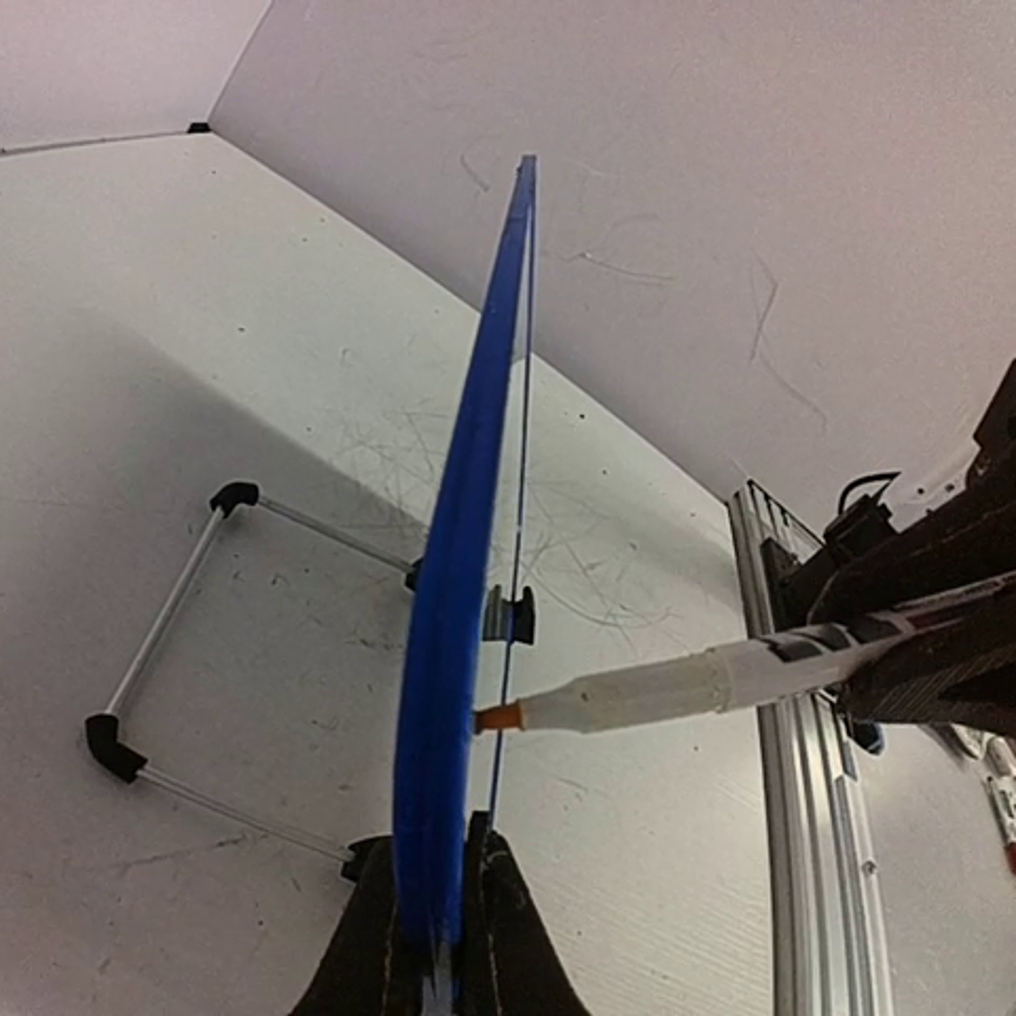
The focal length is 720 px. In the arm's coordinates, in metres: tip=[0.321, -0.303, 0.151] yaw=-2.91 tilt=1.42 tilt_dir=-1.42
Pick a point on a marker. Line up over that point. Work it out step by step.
Marker: pixel (752, 672)
Going straight down, the gripper lands: below the image
Error right in the image ≈ 0.028 m
Error up in the image ≈ 0.018 m
Image right, in the arm's axes = (cos(yaw), sin(yaw)) = (cos(-2.91), sin(-2.91)) = (-0.973, -0.230)
Image up, in the arm's axes = (-sin(yaw), cos(yaw)) = (0.230, -0.973)
Move = error right × image right + error up × image up = 0.028 × (-0.973, -0.230) + 0.018 × (0.230, -0.973) = (-0.023, -0.024) m
Goal = tip + move = (0.321, -0.303) + (-0.023, -0.024) = (0.298, -0.327) m
Distance to move = √((-0.023)² + (-0.024)²) = 0.033 m
Lined up before the move (within 0.02 m)? 0.033 ≥ 0.02, so no
